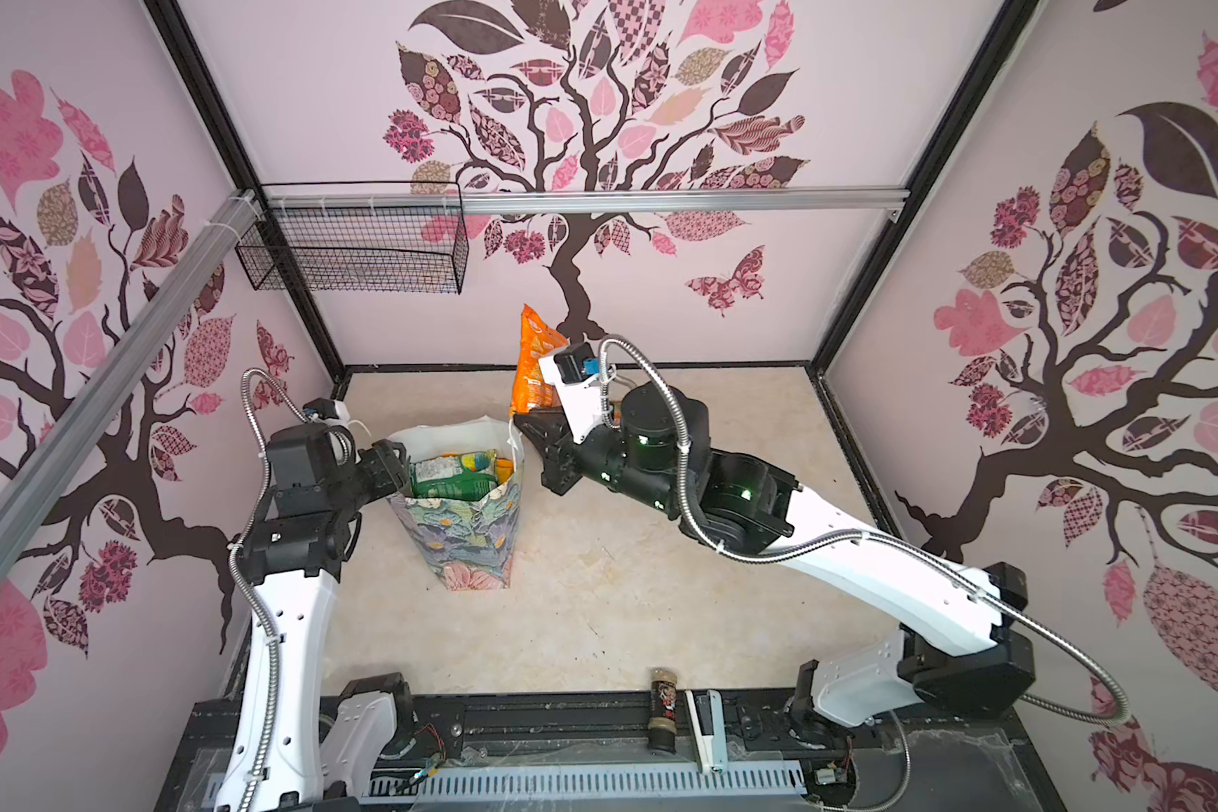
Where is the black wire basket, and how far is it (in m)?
(334, 234), 0.961 m
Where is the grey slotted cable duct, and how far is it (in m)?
(562, 782), 0.713 m
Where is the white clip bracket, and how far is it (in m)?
(714, 754), 0.709 m
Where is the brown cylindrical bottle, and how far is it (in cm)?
(662, 726), 73.2 cm
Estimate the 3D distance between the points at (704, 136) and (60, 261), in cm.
91.9
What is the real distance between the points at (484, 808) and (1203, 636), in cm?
85.7
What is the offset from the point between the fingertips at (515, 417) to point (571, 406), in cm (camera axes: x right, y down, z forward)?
6.2, -1.1, -9.2
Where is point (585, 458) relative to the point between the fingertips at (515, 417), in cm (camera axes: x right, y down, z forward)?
7.7, 4.0, -7.9
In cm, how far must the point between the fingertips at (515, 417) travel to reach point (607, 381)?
15.1
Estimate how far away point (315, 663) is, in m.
0.453
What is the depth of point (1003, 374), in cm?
77.7
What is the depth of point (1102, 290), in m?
0.636
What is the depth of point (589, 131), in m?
0.866
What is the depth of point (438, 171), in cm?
91.2
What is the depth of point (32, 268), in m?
0.541
